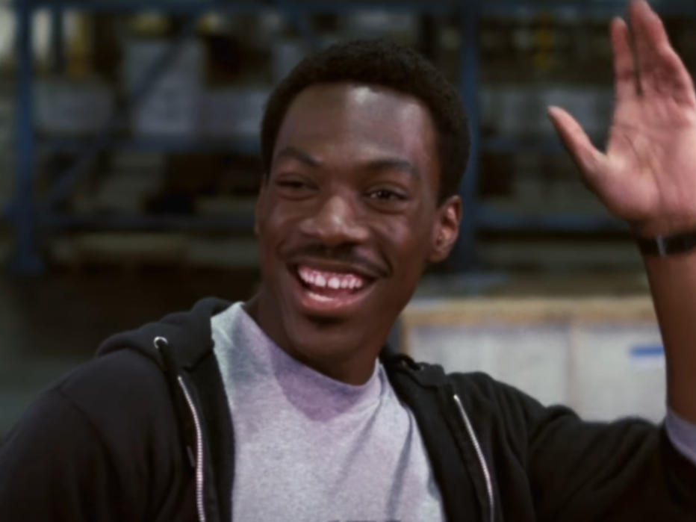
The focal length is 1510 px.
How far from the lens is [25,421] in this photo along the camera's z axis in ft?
6.12

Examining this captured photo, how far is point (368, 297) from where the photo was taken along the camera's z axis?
209 cm

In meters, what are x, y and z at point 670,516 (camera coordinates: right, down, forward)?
(0.46, 0.37, 2.17)

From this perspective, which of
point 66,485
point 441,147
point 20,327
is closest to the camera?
point 66,485

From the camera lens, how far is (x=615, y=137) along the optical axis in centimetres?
206

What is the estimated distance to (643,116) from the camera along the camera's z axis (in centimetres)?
206

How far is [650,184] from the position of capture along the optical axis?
2020 mm

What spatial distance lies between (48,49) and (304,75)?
18.7 meters

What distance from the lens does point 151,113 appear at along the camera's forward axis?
10908 millimetres

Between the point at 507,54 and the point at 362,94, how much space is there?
9.21 m

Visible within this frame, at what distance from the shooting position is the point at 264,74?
10986 mm

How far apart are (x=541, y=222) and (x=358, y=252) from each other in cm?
870

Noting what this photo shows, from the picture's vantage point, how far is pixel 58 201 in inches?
456

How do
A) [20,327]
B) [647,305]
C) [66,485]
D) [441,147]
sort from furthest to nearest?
1. [20,327]
2. [647,305]
3. [441,147]
4. [66,485]

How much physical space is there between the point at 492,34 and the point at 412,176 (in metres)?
10.1

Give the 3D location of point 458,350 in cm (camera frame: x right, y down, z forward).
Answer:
(40, 33, 551)

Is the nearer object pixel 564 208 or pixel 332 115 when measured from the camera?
pixel 332 115

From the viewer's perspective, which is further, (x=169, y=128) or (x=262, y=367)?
(x=169, y=128)

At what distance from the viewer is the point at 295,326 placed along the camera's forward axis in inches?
81.8

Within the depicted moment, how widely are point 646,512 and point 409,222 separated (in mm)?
552

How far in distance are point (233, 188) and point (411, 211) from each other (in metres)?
9.73

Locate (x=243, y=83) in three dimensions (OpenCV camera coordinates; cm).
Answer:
(-75, -128, 1084)

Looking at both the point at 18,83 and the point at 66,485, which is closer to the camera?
the point at 66,485
